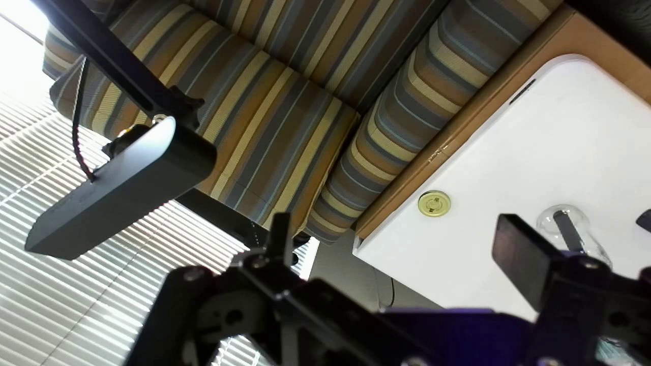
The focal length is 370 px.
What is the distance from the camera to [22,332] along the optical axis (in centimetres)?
85.2

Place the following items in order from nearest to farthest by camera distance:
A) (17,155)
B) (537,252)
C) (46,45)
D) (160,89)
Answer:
1. (537,252)
2. (160,89)
3. (46,45)
4. (17,155)

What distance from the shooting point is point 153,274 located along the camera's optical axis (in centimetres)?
110.4

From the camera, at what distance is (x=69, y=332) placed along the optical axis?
90.0cm

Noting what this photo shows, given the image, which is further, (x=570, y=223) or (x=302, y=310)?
(x=570, y=223)

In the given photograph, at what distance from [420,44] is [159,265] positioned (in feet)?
3.127

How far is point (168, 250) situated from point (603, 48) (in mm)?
1192

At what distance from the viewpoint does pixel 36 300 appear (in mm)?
905

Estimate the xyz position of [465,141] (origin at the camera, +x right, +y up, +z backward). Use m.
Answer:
(0.278, 0.086, -0.739)

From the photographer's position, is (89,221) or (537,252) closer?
(537,252)

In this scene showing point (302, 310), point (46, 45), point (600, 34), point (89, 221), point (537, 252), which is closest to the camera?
point (302, 310)

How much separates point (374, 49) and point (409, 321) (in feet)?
2.721

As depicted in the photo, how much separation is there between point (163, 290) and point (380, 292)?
1.471m

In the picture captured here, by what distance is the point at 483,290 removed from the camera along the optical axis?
0.930 meters

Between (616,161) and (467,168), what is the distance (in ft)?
0.835

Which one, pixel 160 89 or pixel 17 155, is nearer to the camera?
pixel 160 89

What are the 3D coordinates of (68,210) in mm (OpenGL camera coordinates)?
(-165, -16, -240)

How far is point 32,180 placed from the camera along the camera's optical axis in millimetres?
1087

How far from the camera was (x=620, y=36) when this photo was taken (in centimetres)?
64.3

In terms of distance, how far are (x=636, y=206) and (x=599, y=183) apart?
0.085 m

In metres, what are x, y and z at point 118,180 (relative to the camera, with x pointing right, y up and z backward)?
(-0.119, 0.002, -0.215)

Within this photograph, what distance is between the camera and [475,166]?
745 mm

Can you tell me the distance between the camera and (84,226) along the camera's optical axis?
240 mm
